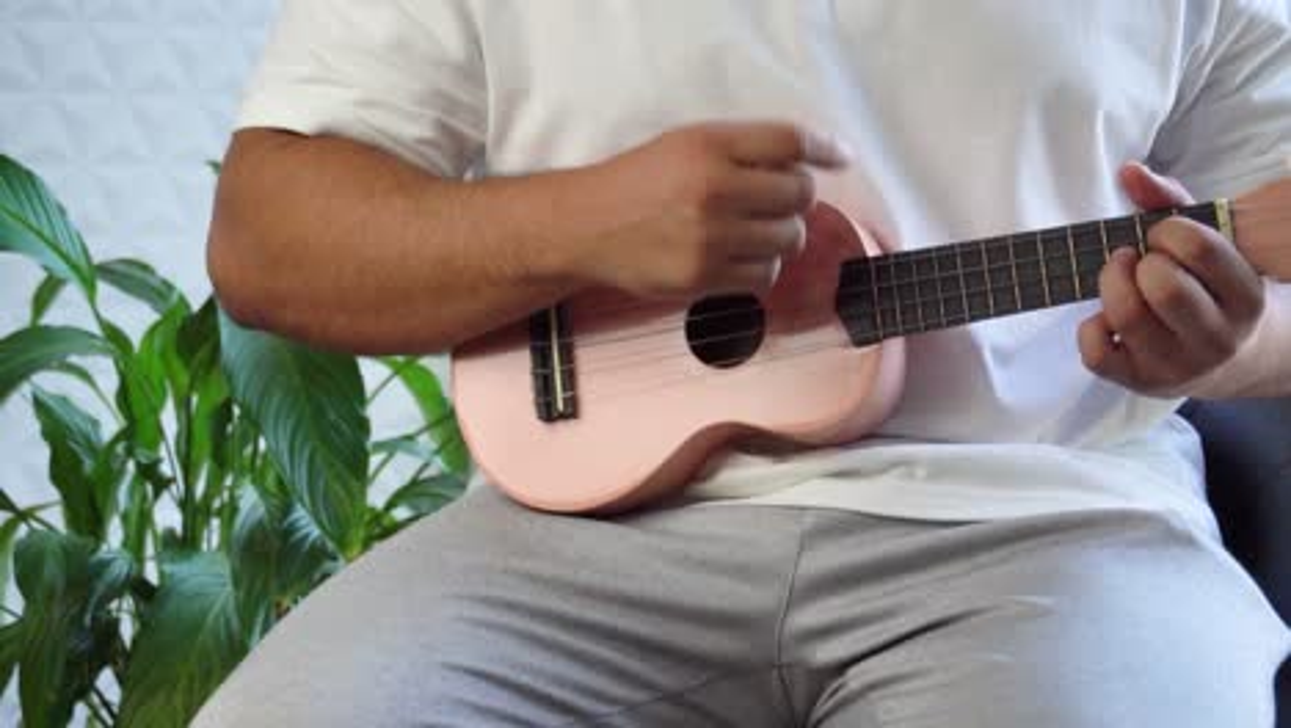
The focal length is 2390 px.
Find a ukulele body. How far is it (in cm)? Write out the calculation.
Location: (674, 387)
Edges: (464, 437), (900, 343)
Span in pixels = √((900 − 464)² + (437 − 343)²) = 446 px
Physical span ≈ 22.4 cm
Depth = focal length × physical span ÷ span in pixels = 2390 × 22.4 ÷ 446 = 120.0 cm
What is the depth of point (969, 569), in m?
1.15
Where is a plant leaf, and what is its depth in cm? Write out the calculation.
Location: (307, 426)
Edges: (227, 318), (362, 541)
Span in pixels = √((362 − 227)² + (541 − 318)²) = 261 px
Physical span ≈ 16.3 cm
Depth = focal length × physical span ÷ span in pixels = 2390 × 16.3 ÷ 261 = 149.3 cm
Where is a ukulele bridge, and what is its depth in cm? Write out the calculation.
Location: (553, 365)
Edges: (547, 310), (555, 420)
Span in pixels = √((555 − 547)² + (420 − 310)²) = 110 px
Physical span ≈ 5.7 cm
Depth = focal length × physical span ÷ span in pixels = 2390 × 5.7 ÷ 110 = 123.8 cm
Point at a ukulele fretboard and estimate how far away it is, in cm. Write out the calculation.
Location: (991, 274)
Edges: (839, 312), (1228, 219)
Span in pixels = √((1228 − 839)² + (312 − 219)²) = 400 px
Physical span ≈ 18.9 cm
Depth = focal length × physical span ÷ span in pixels = 2390 × 18.9 ÷ 400 = 112.9 cm
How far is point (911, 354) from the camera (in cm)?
119.8
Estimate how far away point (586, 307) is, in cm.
123.1
